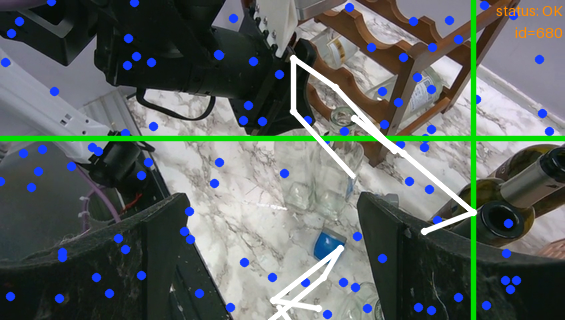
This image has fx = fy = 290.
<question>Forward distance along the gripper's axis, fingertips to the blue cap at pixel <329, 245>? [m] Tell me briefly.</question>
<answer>Around 0.117 m to go.</answer>
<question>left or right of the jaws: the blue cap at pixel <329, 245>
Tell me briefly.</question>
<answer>It's right for the blue cap at pixel <329, 245>.</answer>
